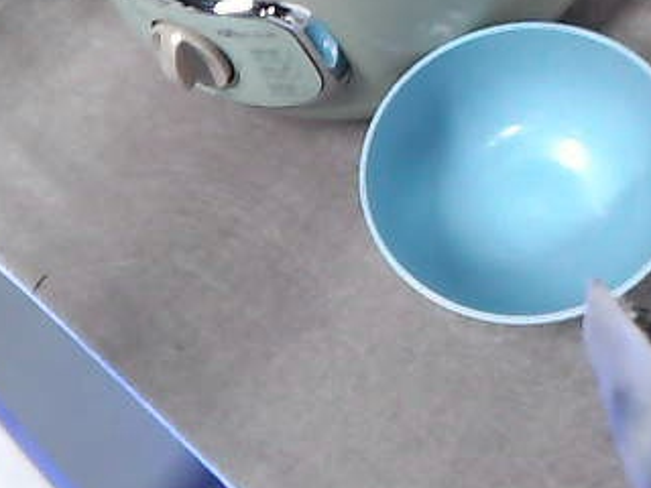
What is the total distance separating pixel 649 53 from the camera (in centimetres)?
40.3

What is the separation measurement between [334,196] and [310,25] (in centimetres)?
10.9

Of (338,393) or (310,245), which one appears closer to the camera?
(338,393)

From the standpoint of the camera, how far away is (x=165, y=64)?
0.372m

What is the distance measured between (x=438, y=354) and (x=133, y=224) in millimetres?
170

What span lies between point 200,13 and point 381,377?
0.550ft

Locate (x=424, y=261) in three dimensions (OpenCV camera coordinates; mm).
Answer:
(40, 7, 379)

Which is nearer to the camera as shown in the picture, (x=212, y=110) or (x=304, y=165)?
(x=304, y=165)

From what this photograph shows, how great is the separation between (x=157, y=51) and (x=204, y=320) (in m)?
0.128

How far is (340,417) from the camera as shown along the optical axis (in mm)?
392

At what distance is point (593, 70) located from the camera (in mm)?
360

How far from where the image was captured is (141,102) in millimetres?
489

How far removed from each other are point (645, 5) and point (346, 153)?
150 millimetres

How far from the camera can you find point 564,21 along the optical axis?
1.381 feet

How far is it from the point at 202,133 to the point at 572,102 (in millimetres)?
188

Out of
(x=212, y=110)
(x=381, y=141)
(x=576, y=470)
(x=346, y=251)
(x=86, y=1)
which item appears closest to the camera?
(x=576, y=470)

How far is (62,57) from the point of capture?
0.519 metres

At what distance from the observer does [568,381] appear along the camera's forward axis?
36.7cm

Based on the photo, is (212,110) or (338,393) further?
(212,110)

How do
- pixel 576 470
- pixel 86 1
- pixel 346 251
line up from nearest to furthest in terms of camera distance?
1. pixel 576 470
2. pixel 346 251
3. pixel 86 1

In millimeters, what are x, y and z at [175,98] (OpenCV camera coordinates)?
(-80, -78, 482)

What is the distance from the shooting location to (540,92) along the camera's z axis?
14.99 inches

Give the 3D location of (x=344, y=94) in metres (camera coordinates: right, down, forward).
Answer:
(0.008, -0.063, 0.385)
